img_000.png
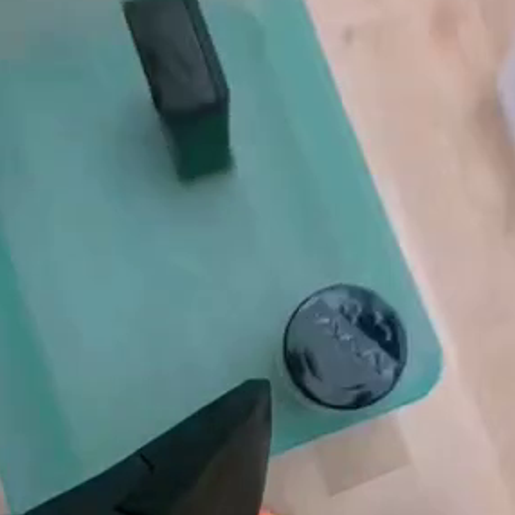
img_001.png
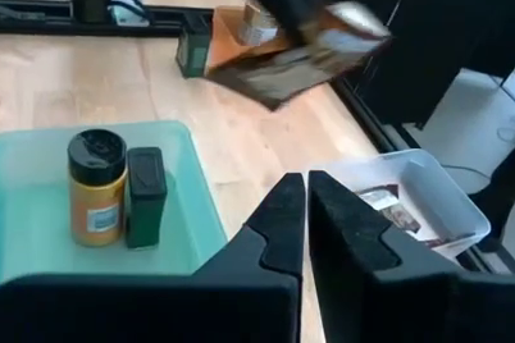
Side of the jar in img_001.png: left.
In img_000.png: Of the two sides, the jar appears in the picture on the right.
